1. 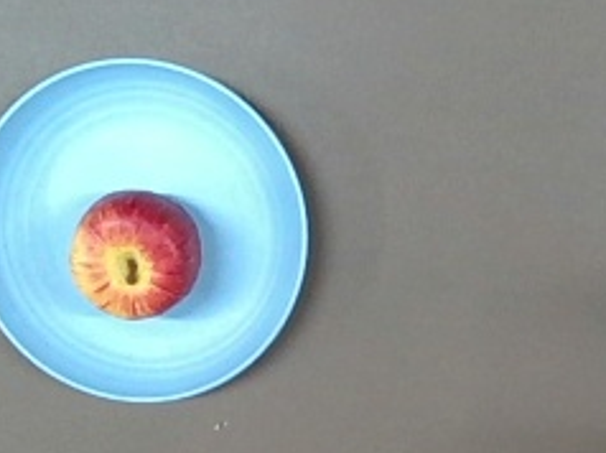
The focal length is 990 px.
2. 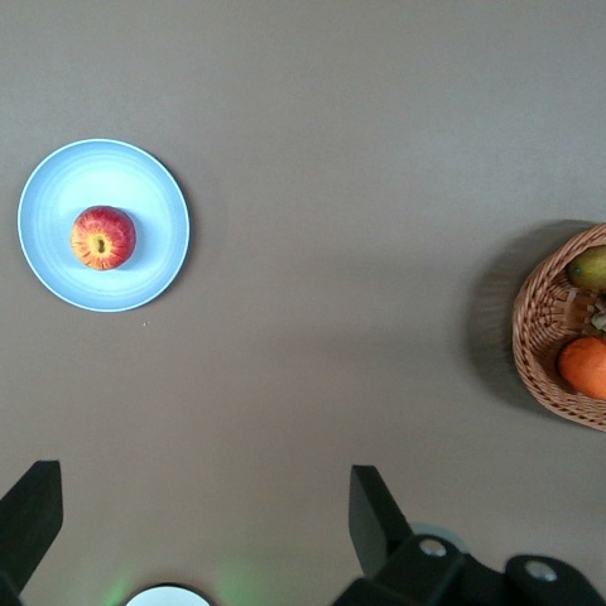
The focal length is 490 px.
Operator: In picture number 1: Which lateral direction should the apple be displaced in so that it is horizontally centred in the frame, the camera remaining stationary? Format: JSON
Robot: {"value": "right"}
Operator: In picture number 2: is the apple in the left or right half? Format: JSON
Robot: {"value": "left"}
